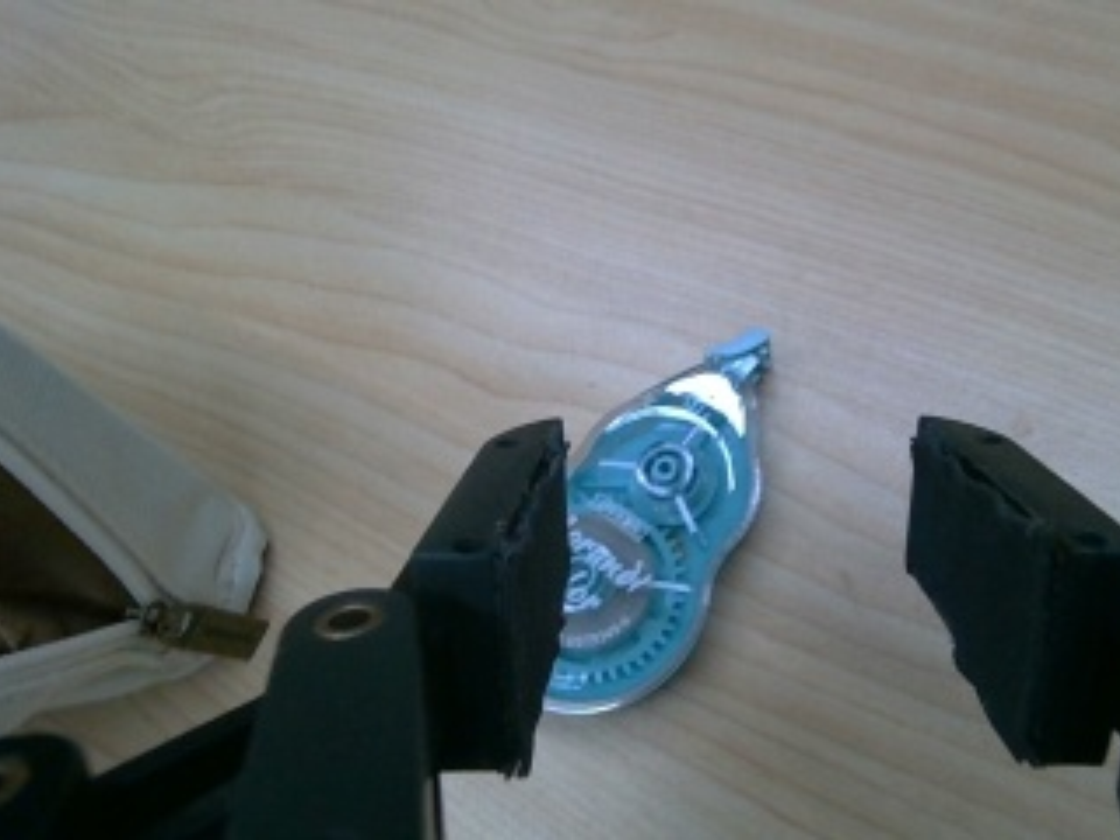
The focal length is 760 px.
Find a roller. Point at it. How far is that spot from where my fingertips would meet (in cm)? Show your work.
Where the fingertips would meet: at (734, 463), depth ≈ 11.2 cm
Roller: at (663, 526), depth ≈ 16.4 cm
Forward = object depth - fingertip depth = 16.4 - 11.2 = 5.2 cm
Right of the fingertips ≈ -1.1 cm
Down from the fingertips ≈ 1.7 cm
Total distance = √(forward² + right² + down²) = √(5.2² + (-1.1)² + 1.7²) = 5.6 cm
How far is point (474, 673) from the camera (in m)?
0.070
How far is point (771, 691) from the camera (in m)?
0.155
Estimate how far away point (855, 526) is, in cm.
16.7
